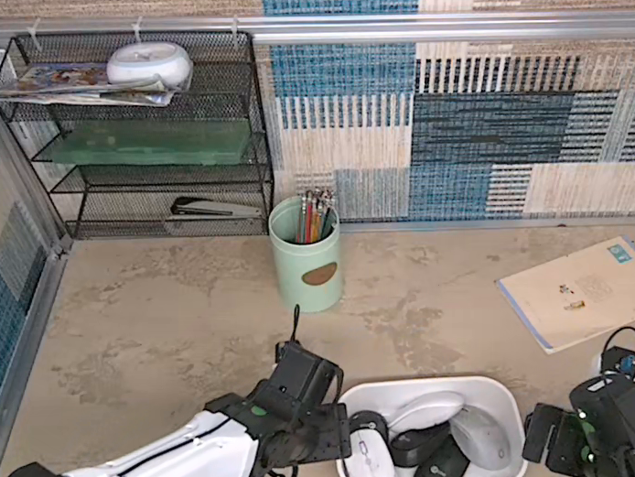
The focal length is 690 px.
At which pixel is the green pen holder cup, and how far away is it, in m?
(306, 236), 1.033 m
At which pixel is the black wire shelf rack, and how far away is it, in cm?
(145, 134), 109.6 cm
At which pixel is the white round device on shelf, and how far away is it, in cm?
(142, 64), 91.2 cm
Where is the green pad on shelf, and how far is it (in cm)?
(78, 143), 100.7 cm
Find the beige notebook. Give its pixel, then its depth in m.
(567, 301), 1.122 m
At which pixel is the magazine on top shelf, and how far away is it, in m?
(40, 81), 0.929 m
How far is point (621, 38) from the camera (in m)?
1.006
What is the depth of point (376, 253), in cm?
119.8
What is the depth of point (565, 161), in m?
1.173
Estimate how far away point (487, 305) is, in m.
1.122
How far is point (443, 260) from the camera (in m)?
1.188
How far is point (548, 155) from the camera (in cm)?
116.6
